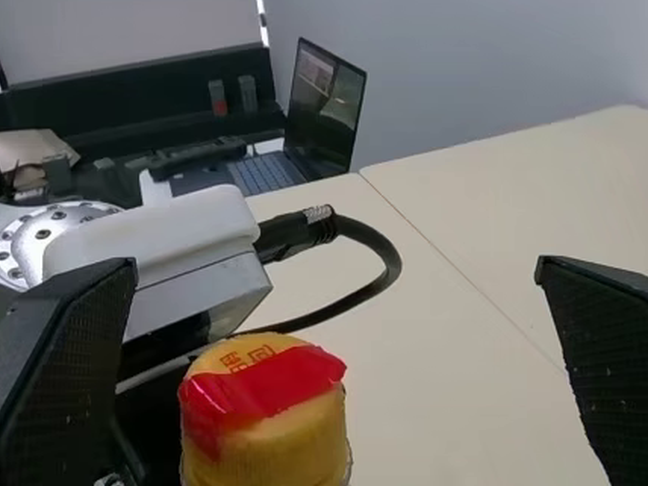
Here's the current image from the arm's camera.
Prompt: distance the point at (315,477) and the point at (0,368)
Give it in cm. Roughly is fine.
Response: 5

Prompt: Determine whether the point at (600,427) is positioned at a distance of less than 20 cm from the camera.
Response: Yes.

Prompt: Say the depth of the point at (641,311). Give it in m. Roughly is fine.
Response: 0.08

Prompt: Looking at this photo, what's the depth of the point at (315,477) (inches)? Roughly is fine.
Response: 4

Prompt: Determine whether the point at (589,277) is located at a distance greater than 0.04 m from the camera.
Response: Yes.

